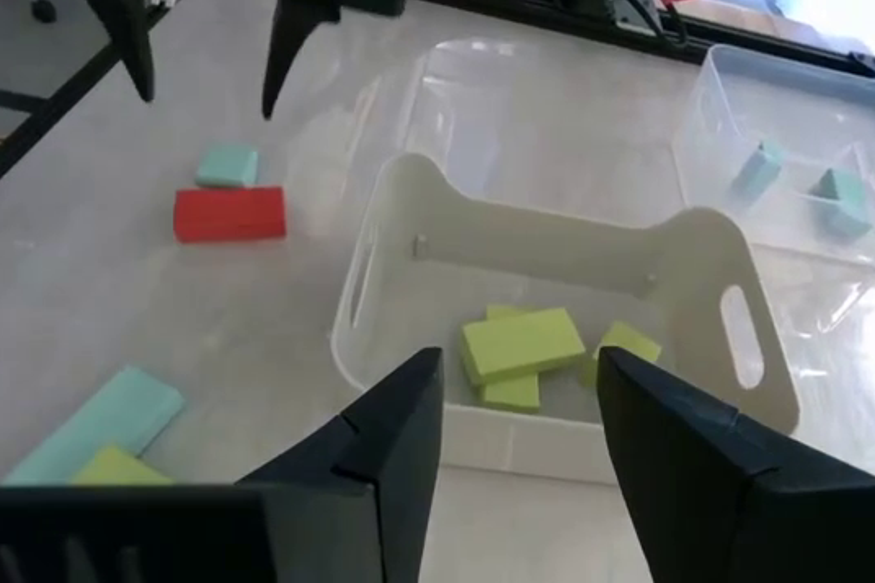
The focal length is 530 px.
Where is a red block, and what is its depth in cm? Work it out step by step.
Position in the image: (219, 214)
Edge pixels: (228, 190), (230, 240)
Span in the image = √((230 - 228)² + (240 - 190)²) = 50 px
Real span ≈ 3.1 cm
Depth = focal length × real span / span in the image = 530 × 3.1 / 50 = 32.9 cm
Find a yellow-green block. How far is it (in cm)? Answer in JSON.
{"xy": [115, 467], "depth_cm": 20.6}
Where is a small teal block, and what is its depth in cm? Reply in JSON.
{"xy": [227, 169], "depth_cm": 32.9}
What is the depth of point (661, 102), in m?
0.501
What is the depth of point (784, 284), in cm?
38.1
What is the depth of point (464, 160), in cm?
40.0
